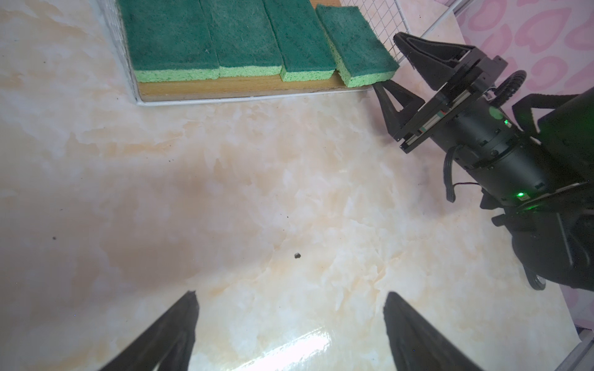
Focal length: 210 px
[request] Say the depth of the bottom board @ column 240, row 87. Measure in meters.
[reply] 0.221 meters
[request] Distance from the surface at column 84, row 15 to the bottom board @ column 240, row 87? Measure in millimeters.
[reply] 150 millimeters
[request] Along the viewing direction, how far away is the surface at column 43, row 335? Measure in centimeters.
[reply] 13.5 centimeters
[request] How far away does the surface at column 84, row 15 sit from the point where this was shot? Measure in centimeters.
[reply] 19.2 centimeters
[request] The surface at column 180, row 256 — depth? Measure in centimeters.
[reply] 17.4 centimeters
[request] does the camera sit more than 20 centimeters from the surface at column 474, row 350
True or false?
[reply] true
